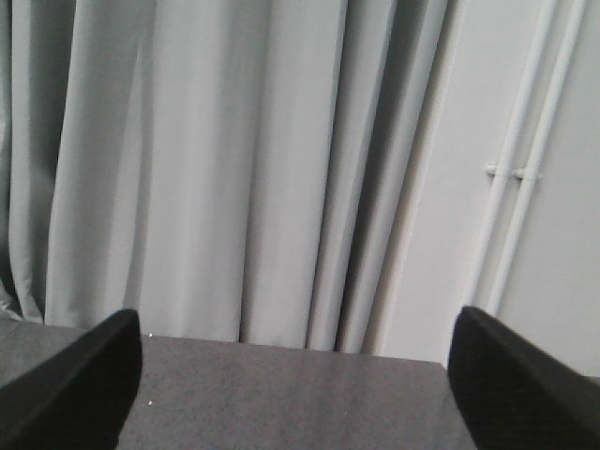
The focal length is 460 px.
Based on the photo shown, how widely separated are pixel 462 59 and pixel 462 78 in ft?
0.087

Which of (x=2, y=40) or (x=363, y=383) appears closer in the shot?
(x=2, y=40)

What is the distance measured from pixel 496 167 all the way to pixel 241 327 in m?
0.486

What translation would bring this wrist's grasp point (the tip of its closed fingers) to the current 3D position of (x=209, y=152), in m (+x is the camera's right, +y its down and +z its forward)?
(-0.137, -0.123, 0.551)

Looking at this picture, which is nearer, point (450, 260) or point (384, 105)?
point (384, 105)

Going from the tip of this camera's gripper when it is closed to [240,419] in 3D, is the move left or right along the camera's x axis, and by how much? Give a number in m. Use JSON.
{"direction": "left", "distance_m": 0.079}

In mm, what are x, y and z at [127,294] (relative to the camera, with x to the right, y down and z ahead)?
(-279, 127, 734)

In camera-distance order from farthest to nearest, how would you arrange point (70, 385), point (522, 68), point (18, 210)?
1. point (522, 68)
2. point (18, 210)
3. point (70, 385)

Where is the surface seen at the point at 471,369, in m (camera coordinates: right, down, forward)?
(0.038, 0.035, 0.106)

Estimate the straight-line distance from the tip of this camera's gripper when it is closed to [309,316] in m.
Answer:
0.661

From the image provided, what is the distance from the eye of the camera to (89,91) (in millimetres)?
630

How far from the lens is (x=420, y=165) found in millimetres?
717

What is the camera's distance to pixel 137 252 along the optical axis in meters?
0.727

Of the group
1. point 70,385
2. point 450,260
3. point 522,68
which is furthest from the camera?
point 450,260

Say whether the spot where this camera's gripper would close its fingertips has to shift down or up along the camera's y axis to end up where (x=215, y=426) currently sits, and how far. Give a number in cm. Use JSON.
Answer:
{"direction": "down", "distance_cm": 22.2}

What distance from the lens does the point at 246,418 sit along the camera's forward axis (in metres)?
0.578

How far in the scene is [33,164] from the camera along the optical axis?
0.629 m

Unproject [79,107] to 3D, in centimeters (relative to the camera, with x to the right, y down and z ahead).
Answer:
(-30.4, -14.6, 62.7)

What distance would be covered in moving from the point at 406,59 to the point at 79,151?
48.5 centimetres

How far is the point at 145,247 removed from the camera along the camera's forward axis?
732mm

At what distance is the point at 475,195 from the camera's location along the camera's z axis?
736 millimetres

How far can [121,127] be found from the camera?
67.7 cm

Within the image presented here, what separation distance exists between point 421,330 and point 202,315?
36.7 centimetres

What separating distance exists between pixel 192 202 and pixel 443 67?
16.75 inches

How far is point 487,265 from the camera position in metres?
0.756

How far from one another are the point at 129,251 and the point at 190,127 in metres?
0.217

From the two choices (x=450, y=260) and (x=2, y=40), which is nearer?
(x=2, y=40)
